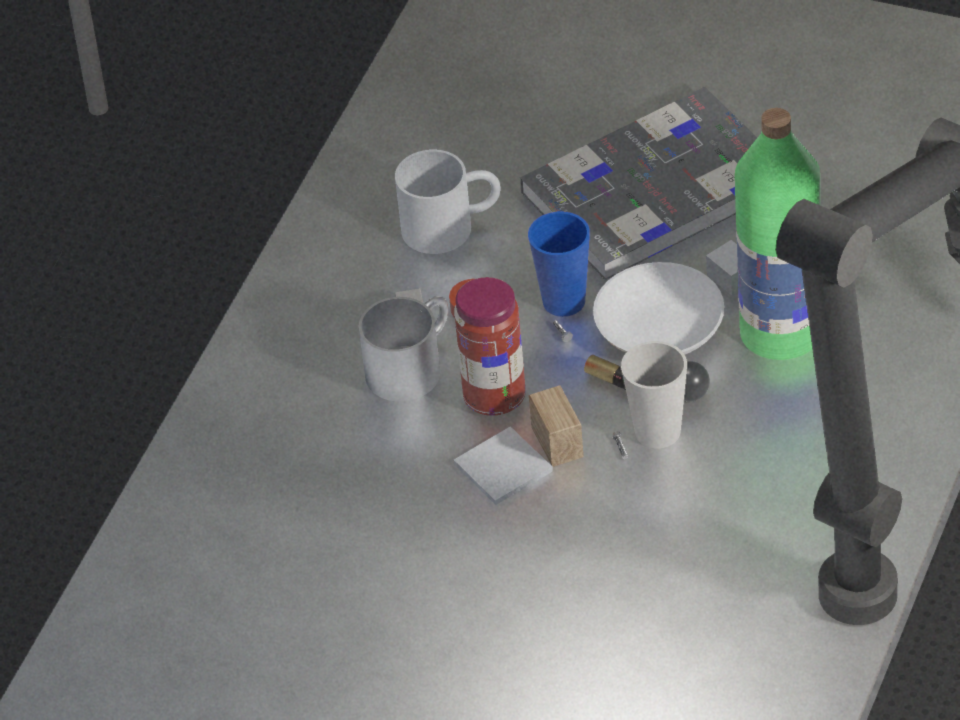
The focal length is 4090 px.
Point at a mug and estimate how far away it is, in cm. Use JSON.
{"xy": [402, 346], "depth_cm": 439.3}
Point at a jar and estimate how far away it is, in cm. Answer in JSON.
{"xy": [489, 346], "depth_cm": 423.5}
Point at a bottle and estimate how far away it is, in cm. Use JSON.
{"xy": [758, 223], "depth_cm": 420.7}
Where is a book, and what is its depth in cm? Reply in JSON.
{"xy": [648, 181], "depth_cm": 451.2}
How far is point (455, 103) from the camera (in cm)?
465.7
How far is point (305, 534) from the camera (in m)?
4.22
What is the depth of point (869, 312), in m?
4.38
